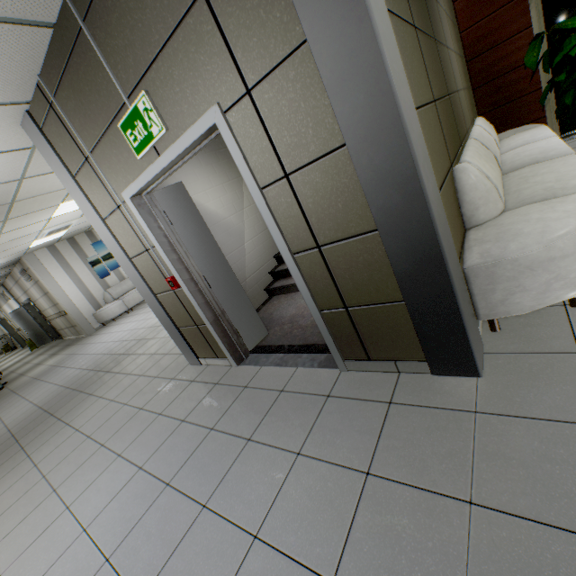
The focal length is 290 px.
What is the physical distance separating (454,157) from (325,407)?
2372 mm

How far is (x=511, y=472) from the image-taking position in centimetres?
132

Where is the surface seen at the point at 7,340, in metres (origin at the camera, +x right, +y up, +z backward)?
(-21.10, -3.96, -21.67)

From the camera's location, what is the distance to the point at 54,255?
10.0 meters

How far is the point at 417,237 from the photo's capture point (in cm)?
157

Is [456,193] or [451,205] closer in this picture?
[451,205]

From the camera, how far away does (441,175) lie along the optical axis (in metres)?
1.95

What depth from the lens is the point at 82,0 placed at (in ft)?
6.21

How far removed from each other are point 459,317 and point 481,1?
6660mm

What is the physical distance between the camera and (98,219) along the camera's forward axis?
321 cm

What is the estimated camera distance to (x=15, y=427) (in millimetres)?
5109

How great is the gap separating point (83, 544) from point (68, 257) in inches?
425

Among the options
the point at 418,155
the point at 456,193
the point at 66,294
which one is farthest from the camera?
the point at 66,294

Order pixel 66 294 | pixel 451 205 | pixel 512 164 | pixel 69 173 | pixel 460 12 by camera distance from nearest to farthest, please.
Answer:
pixel 451 205
pixel 69 173
pixel 512 164
pixel 460 12
pixel 66 294

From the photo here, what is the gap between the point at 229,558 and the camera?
1.55 meters

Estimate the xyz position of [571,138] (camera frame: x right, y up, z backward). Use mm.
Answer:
(5145, 2715, -5219)

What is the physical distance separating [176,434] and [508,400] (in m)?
2.67

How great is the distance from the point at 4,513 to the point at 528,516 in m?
4.39

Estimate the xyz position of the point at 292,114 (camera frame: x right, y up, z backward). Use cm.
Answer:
(3, 96, -159)

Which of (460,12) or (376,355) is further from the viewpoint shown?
(460,12)

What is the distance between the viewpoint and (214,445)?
7.78ft

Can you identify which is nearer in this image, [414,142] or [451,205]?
[414,142]

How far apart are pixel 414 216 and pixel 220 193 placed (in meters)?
3.74
